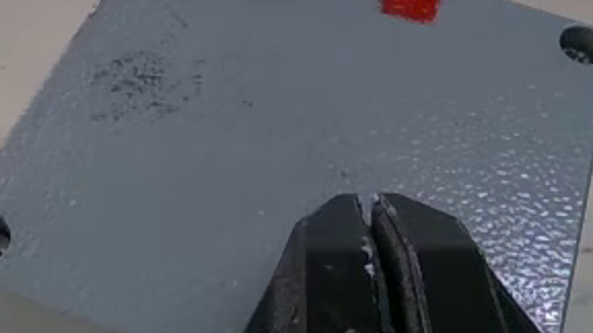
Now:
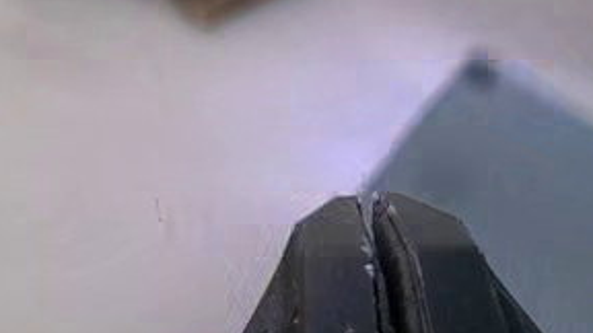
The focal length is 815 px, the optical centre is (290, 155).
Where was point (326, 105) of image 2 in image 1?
hidden
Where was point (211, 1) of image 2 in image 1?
out of view
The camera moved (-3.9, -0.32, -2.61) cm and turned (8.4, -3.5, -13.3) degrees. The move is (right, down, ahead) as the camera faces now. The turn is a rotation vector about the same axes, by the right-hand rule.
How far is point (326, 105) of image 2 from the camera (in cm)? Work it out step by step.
In image 1: hidden, so can't triangulate
Estimated depth ≈ 22.1 cm
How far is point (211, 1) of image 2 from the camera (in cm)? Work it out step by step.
In image 1: out of view, so can't triangulate
Estimated depth ≈ 23.7 cm
